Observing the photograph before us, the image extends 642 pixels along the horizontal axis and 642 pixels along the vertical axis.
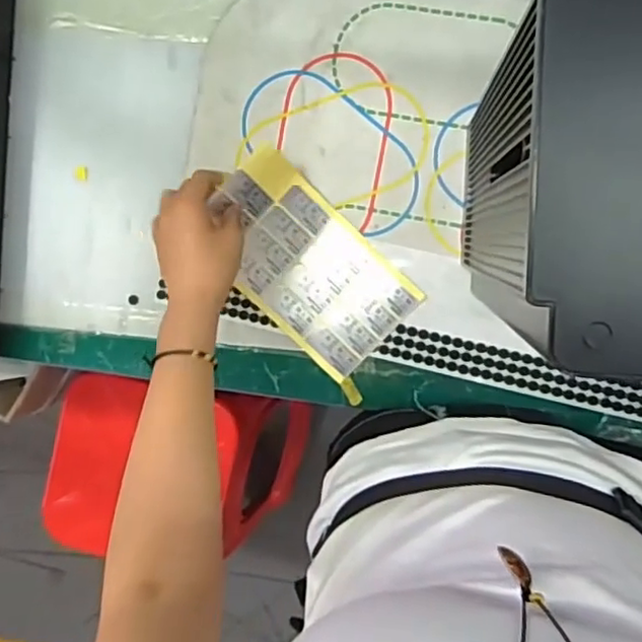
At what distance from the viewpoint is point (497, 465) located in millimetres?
449

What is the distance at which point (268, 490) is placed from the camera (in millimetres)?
1247

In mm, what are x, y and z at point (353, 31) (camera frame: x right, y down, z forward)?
(31, -276, 606)

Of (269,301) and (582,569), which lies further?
(269,301)

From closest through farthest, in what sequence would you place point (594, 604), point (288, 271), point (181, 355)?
point (594, 604), point (181, 355), point (288, 271)

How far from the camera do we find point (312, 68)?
0.616 meters

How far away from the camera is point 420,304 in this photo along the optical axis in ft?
2.060

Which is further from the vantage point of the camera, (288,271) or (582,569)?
(288,271)

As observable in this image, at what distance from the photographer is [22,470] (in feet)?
5.173

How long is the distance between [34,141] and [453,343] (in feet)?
1.527

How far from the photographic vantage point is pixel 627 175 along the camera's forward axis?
0.869ft

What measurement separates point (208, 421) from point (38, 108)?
0.391 m

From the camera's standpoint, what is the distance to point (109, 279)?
0.667 metres

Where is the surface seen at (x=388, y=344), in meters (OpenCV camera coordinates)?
(0.065, 0.019, 0.638)

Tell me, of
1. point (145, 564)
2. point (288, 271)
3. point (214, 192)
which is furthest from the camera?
point (288, 271)

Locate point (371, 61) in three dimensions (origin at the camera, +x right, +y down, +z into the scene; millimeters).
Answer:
(48, -248, 608)

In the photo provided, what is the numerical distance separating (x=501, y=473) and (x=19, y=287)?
1.689 ft

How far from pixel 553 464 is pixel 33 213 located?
543mm

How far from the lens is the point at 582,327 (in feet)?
0.900

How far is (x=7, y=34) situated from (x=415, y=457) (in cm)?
56.5

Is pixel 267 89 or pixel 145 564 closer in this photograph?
pixel 145 564

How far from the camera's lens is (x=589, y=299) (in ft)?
0.897

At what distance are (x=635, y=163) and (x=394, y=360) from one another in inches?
15.51
